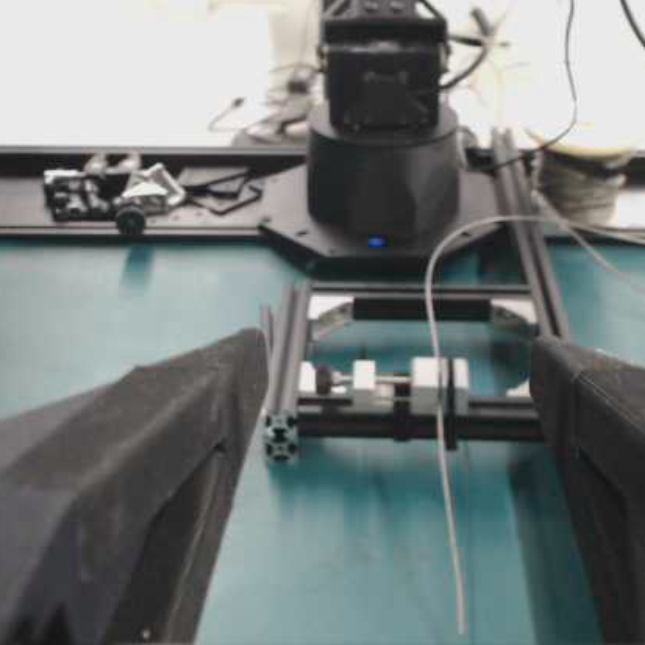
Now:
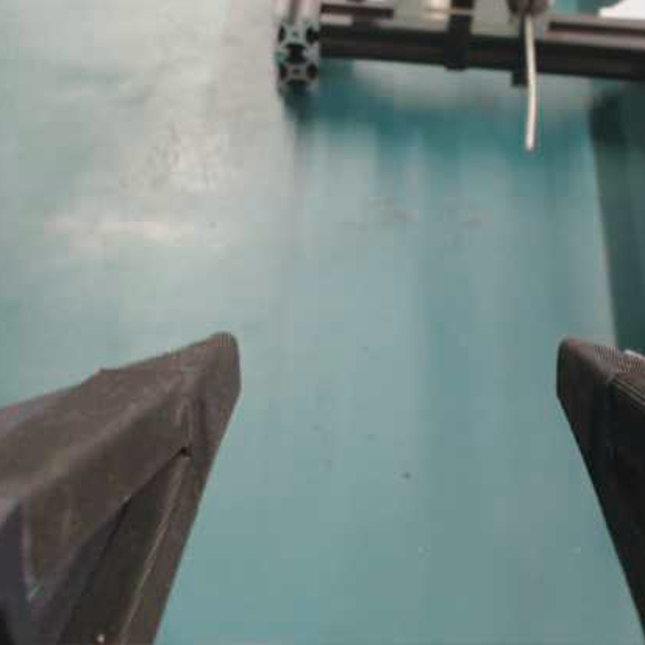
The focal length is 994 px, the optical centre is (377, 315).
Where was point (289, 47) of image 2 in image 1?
[274, 431]
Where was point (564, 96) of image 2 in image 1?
[489, 461]
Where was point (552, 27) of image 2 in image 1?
[470, 405]
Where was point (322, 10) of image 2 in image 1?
[299, 402]
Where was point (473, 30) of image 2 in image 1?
[412, 411]
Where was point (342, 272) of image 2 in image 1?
[320, 603]
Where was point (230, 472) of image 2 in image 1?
out of view
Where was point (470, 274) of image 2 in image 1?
[421, 600]
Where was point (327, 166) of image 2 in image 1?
[305, 521]
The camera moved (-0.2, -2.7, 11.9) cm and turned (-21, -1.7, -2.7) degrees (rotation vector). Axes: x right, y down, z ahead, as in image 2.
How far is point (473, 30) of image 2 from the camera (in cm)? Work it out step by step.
Match in image 1: (412, 411)
Lens distortion: small
Without the rotation = (412, 411) rotated by (21, 1.7, 2.7) degrees = (448, 42)
Parallax in x = 448 - 473 = -25 px
Pixels from centre = 448 - 377 = 71 px
Depth = (focal length · move right - pixels from centre · move ahead) / parallax = (994 · (-0.2) - 71 · 11.9) / (-25) = (-198.8 - 844.9) / (-25) = -1043.7 / (-25) = 41.7 cm
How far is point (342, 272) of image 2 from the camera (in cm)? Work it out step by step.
Match in image 1: (320, 603)
Lens distortion: small
Without the rotation = (320, 603) rotated by (21, 1.7, 2.7) degrees = (347, 229)
Parallax in y = 229 - 272 = -43 px
Pixels from centre = 229 - 315 = -86 px
Depth = (focal length · move down - pixels from centre · move ahead) / parallax = (994 · (-2.7) - (-86) · 11.9) / (-43) = (-2683.8 - (-1023.4)) / (-43) = -1660.4 / (-43) = 38.6 cm
